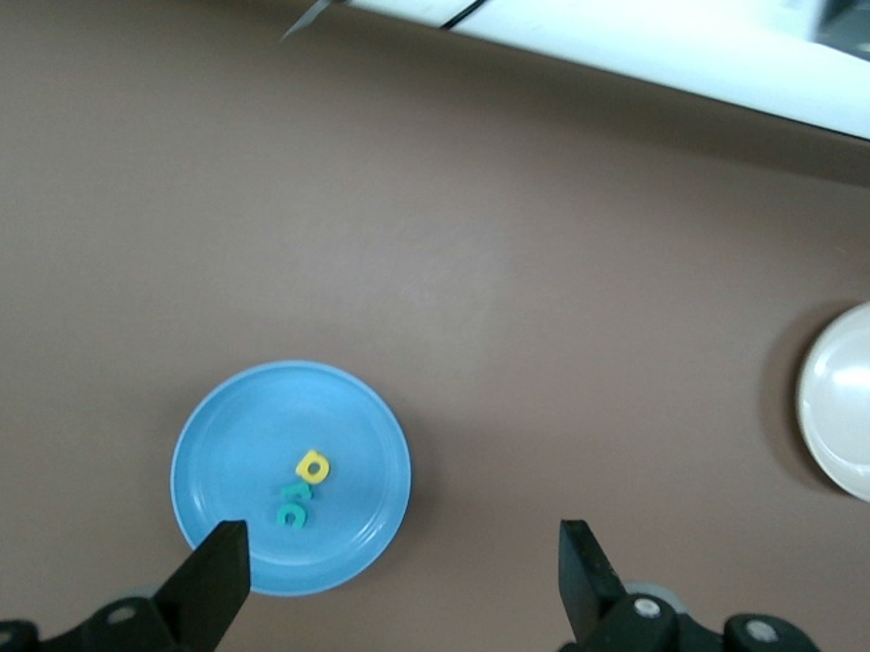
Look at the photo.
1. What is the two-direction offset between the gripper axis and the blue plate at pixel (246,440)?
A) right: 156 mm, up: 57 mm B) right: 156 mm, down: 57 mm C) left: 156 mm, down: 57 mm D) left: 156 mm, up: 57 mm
C
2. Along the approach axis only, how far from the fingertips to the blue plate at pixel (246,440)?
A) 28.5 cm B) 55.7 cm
A
